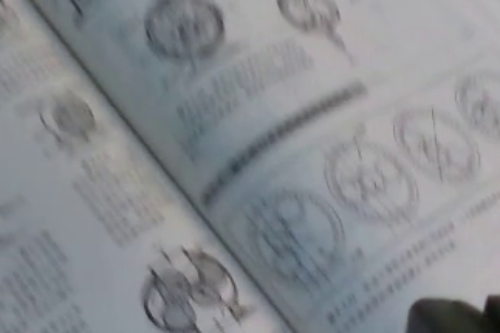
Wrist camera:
If the book were nudged slightly to the left from the camera's view, would the book and the page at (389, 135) end up further apart or closer together? further apart
If the image were mistakenly rotated a full 360 degrees, which side of centre would the page land on, right or left? right
If things can only be pushed rightward in the camera's view, which of the book or the diagram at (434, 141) should be pushed to widen the gap between them? the diagram
